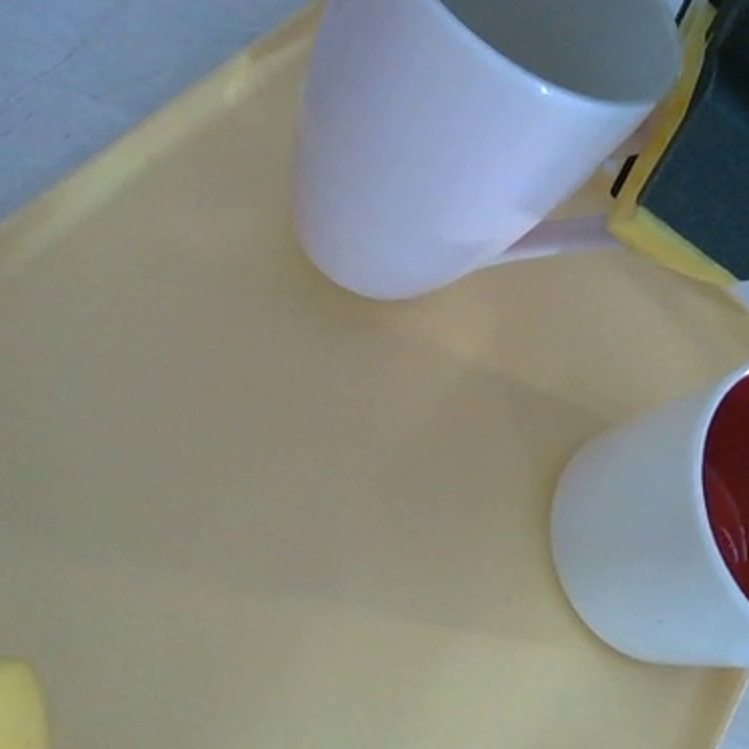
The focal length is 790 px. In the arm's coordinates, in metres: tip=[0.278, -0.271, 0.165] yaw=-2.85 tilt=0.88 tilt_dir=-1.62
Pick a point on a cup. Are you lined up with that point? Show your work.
Cup: pixel (443, 101)
Spot straight below the gripper: (248, 700)
Error right in the image ≈ 0.013 m
Error up in the image ≈ 0.114 m
Image right, in the arm's axes = (cos(yaw), sin(yaw)) = (cos(-2.85), sin(-2.85)) = (-0.958, -0.287)
Image up, in the arm's axes = (-sin(yaw), cos(yaw)) = (0.287, -0.958)
Move = error right × image right + error up × image up = 0.013 × (-0.958, -0.287) + 0.114 × (0.287, -0.958) = (0.020, -0.113) m
Goal = tip + move = (0.278, -0.271) + (0.020, -0.113) = (0.298, -0.384) m
Length of the move = √(0.020² + (-0.113)²) = 0.115 m
Lined up (within 0.02 m)? 0.115 ≥ 0.02, so no
